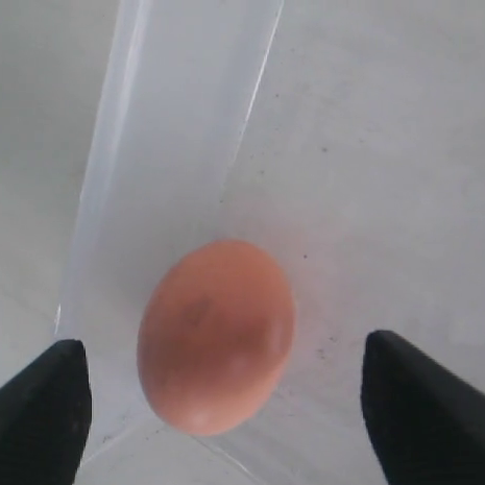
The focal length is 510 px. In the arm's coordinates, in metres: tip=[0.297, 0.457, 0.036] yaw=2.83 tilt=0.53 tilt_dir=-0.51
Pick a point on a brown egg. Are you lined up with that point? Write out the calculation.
Brown egg: pixel (215, 336)
Going straight down, the gripper lands at: (243, 356)
Gap right in the picture ≈ -0.008 m
Gap up in the picture ≈ 0.005 m
Picture right, in the arm's axes = (cos(yaw), sin(yaw)) = (cos(2.83), sin(2.83)) = (-0.952, 0.307)
Picture up, in the arm's axes = (-sin(yaw), cos(yaw)) = (-0.307, -0.952)
Move = gap right · picture right + gap up · picture up = -0.008 · (-0.952, 0.307) + 0.005 · (-0.307, -0.952) = (0.006, -0.007) m
Goal = tip + move = (0.297, 0.457) + (0.006, -0.007) = (0.303, 0.450) m
Distance to move = √(0.006² + (-0.007)²) = 0.009 m
Lined up (within 0.02 m)? 0.009 < 0.02, so yes
